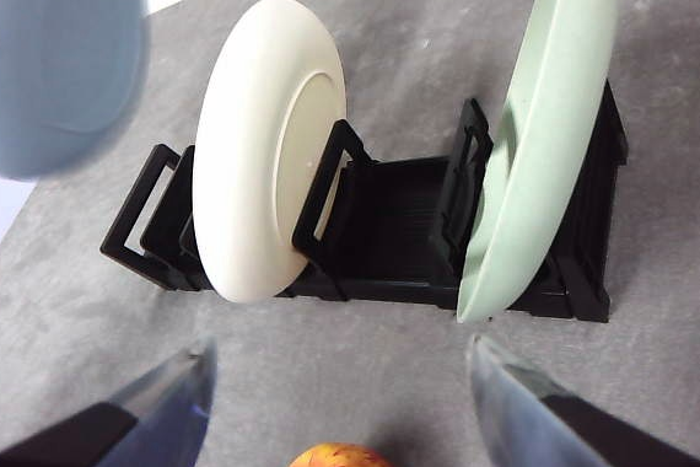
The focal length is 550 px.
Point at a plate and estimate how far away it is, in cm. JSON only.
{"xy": [274, 103], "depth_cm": 29.8}
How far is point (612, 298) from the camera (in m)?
0.309
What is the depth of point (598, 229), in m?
0.305
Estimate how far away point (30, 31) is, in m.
0.262
